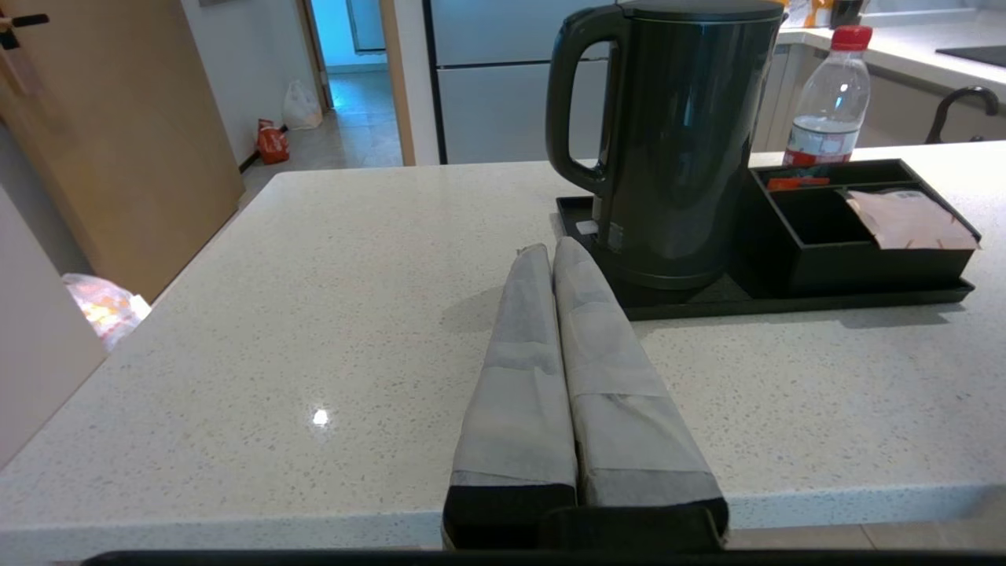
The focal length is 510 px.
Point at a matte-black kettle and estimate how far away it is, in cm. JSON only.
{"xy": [689, 57], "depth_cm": 39.3}
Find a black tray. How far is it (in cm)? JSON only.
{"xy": [735, 295], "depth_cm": 50.0}
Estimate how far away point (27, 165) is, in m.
1.64
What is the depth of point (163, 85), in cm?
229.6
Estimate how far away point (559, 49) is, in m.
0.42
